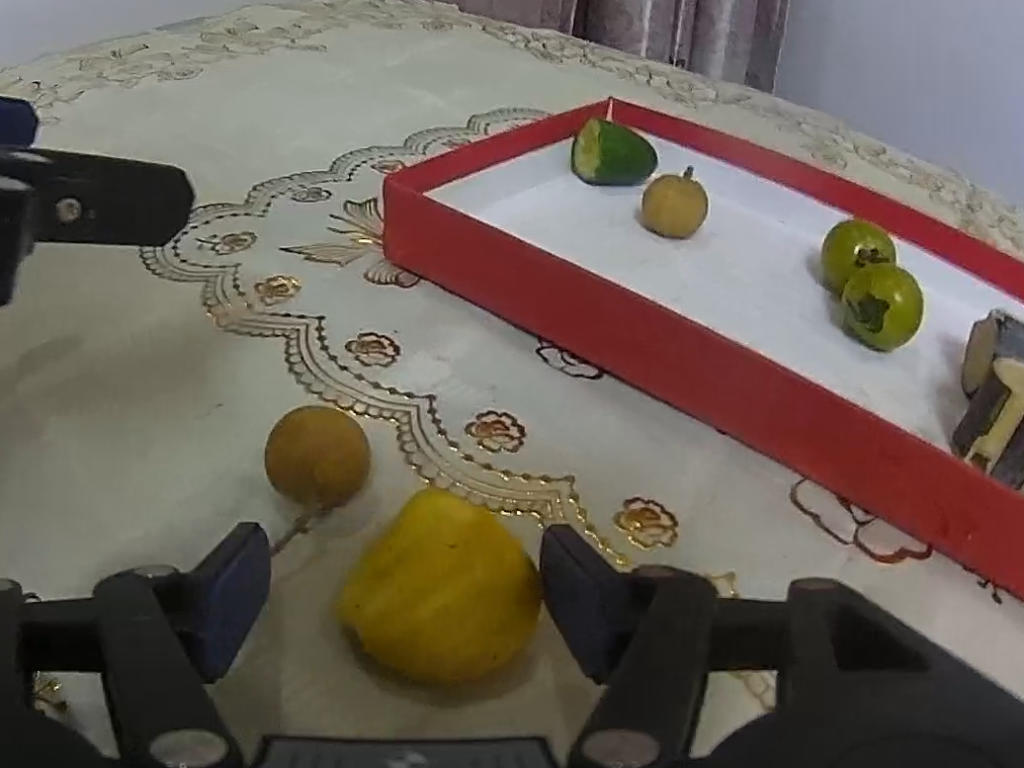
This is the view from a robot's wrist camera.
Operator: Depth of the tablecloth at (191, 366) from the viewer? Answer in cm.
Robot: That's 23.6cm.
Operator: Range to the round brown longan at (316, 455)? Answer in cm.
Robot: Its depth is about 18.3cm.
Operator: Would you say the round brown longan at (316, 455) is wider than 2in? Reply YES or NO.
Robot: NO
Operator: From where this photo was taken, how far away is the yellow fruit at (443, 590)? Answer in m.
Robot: Somewhere near 0.126m.
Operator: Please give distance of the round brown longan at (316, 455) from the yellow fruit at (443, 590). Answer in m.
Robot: Around 0.067m, point to point.
